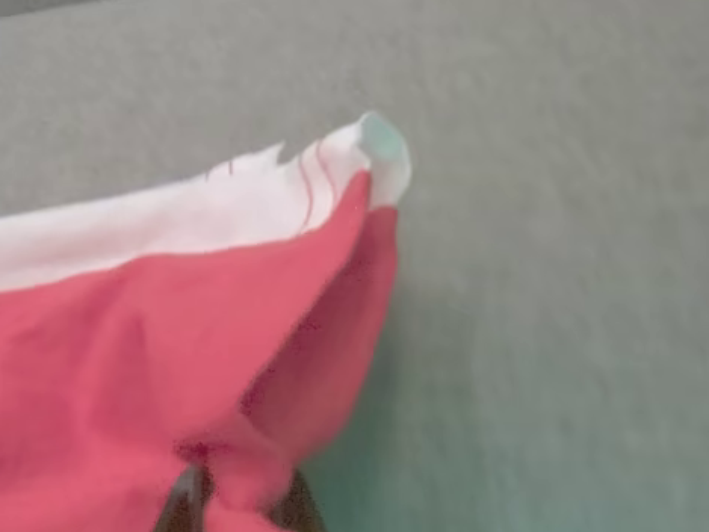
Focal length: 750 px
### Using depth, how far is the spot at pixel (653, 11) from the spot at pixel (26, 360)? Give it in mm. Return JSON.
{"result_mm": 171}

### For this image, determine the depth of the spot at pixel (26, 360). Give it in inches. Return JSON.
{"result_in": 5.1}

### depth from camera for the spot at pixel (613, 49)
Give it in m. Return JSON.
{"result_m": 0.198}

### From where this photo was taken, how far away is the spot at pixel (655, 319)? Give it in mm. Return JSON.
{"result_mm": 141}

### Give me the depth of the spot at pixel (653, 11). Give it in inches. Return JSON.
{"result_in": 8.2}

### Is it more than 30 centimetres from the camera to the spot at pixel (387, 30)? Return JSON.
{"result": false}

